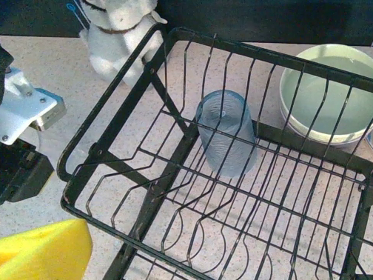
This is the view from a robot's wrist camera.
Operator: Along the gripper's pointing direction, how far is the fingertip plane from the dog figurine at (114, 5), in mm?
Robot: 404 mm
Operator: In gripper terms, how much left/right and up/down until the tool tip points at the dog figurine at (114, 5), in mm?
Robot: 179 mm to the left; 43 mm up
